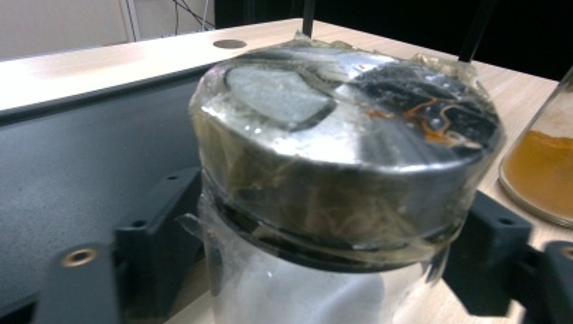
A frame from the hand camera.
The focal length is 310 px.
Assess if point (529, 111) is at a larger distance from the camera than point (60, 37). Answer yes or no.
no
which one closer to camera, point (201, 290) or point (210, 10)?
point (201, 290)
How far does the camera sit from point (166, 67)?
approx. 11.9 inches
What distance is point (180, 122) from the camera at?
approx. 7.8 inches
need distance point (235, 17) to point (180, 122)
approx. 54.6 inches
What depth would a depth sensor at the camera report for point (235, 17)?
approx. 55.8 inches
